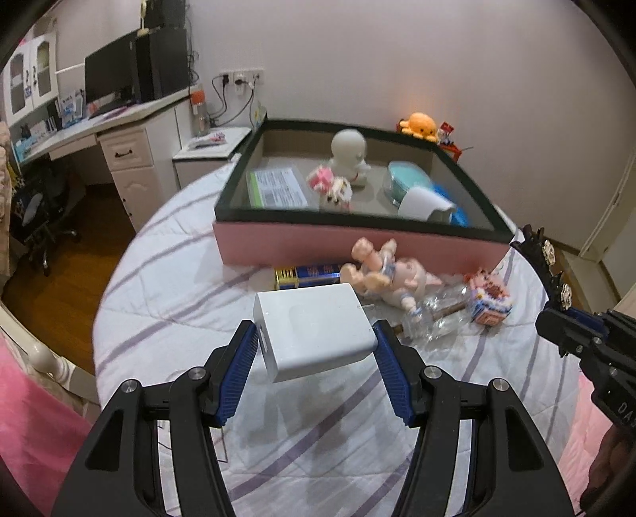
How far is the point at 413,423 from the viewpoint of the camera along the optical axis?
6.0 cm

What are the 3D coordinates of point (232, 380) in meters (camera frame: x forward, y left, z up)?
(0.079, 0.029, -0.043)

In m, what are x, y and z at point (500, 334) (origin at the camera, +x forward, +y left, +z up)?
(0.172, -0.177, -0.068)

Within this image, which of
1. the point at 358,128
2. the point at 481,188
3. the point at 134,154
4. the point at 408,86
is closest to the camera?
the point at 358,128

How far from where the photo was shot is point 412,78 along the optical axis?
92.9 cm

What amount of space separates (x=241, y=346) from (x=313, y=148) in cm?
33.0

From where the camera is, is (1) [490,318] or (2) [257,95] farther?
(2) [257,95]

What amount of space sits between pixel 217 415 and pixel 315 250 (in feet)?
0.480

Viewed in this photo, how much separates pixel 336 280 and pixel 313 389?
0.082 m

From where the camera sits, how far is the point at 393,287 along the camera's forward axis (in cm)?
17.6

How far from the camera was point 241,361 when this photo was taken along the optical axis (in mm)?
91

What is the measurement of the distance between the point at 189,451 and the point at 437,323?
172mm

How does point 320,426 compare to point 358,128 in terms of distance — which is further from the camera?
point 358,128

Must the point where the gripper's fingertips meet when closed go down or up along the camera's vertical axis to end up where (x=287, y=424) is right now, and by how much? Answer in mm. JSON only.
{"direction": "down", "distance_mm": 63}

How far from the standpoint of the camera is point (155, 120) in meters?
0.745

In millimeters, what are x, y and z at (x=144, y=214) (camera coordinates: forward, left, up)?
(1020, 848, 241)

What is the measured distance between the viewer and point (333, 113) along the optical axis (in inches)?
44.42

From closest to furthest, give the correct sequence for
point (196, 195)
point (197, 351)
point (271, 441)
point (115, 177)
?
point (271, 441) → point (197, 351) → point (196, 195) → point (115, 177)

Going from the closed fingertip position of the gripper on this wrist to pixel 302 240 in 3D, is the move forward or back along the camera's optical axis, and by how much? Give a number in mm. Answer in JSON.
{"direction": "forward", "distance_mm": 55}

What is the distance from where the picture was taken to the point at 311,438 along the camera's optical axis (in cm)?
11.9

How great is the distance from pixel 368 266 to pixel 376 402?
0.092 metres

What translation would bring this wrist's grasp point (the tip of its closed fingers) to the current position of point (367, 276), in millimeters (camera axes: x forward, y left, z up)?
(26, -36, 26)

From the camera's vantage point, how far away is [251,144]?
0.854ft

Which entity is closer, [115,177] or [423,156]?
[423,156]

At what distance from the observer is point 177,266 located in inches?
7.68

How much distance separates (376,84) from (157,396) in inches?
54.44

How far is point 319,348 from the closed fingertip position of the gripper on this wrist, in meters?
0.035
